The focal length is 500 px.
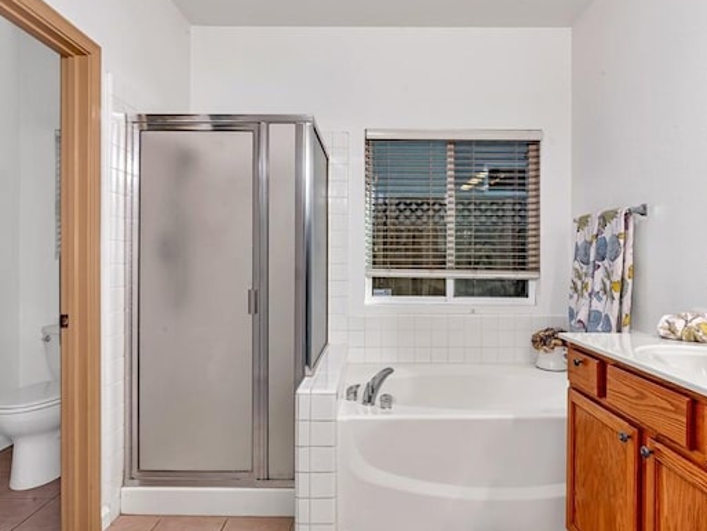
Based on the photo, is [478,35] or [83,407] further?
[478,35]

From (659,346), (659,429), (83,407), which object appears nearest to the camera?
(659,429)

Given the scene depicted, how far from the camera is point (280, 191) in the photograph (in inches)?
89.7

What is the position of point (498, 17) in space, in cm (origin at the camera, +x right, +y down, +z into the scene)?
(85, -146, 299)

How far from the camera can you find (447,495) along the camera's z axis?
80.5 inches

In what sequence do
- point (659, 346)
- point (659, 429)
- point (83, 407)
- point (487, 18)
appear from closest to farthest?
point (659, 429) < point (659, 346) < point (83, 407) < point (487, 18)

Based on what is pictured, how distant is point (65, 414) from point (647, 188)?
267 cm

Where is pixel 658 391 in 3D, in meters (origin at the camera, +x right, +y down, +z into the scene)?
(0.78, 0.32, 1.28)

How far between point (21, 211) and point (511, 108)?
3.10 m

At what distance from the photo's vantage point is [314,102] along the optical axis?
315 cm

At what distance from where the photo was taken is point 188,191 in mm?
2284

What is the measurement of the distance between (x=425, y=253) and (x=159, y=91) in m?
1.79

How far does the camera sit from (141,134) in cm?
229

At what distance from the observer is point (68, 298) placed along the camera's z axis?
6.56 feet

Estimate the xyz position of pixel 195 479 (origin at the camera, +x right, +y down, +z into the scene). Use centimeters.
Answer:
(-72, 97, 227)

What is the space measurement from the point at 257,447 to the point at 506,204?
2.08 meters

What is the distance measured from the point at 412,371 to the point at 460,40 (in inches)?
80.4

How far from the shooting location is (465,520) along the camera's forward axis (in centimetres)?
204

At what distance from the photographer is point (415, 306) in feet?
10.4

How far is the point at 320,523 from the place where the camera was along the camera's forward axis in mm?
1979

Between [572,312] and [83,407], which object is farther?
[572,312]

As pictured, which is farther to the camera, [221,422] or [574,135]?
[574,135]

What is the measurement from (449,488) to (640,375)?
3.26 ft
